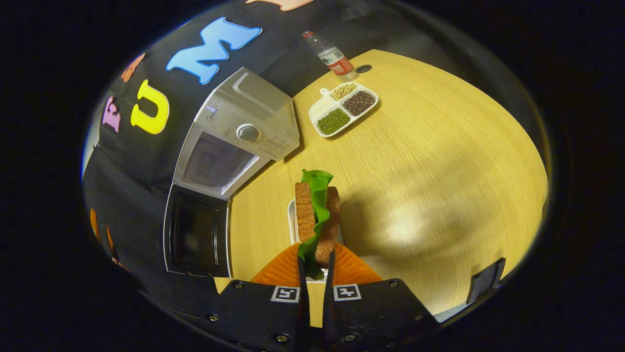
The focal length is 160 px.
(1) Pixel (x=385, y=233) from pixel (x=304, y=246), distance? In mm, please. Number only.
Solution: 128
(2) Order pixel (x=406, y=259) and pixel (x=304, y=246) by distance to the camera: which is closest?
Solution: pixel (x=304, y=246)
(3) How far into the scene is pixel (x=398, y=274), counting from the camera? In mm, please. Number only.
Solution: 147
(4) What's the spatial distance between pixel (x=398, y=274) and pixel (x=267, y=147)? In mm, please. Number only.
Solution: 371
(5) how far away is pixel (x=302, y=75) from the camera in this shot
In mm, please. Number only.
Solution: 451
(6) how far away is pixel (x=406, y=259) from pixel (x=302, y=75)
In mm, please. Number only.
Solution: 648
